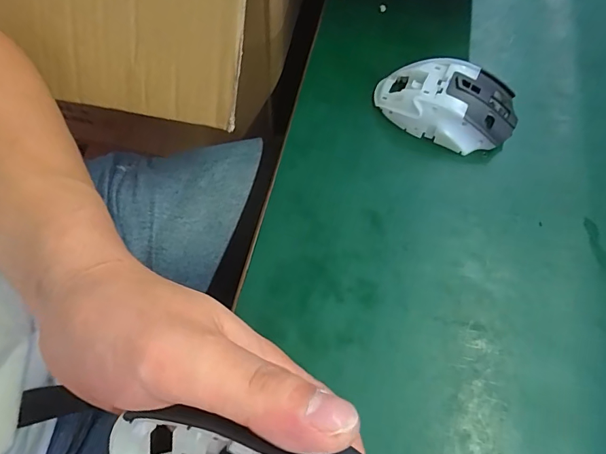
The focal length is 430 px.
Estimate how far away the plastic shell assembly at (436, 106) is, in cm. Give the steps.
Endpoints: (379, 81), (512, 135)
Real size: about 11.8 cm
Apparent size = sqrt((512 - 379)^2 + (135 - 81)^2) = 144 px
Distance from the camera = focal length * real size / apparent size = 430 * 11.8 / 144 = 35.2 cm
